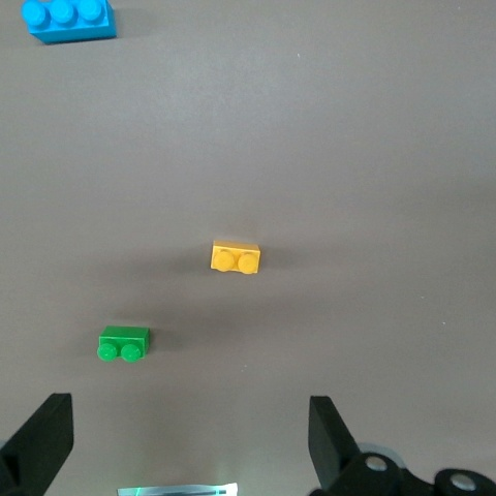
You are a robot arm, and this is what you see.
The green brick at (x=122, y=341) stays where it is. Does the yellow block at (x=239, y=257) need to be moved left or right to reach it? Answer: left
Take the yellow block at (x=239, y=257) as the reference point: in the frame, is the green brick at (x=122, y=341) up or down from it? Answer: down
